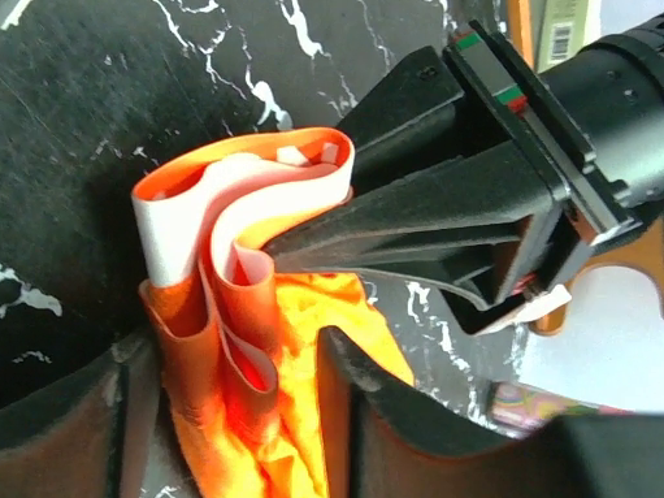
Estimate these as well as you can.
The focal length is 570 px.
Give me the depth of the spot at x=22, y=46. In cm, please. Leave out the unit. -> 10.9
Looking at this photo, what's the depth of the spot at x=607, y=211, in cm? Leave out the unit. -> 16.1
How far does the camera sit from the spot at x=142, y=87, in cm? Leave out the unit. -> 13.8
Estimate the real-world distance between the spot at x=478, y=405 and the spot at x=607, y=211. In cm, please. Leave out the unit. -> 40.5
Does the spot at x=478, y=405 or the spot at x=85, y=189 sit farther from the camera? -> spot at x=478, y=405
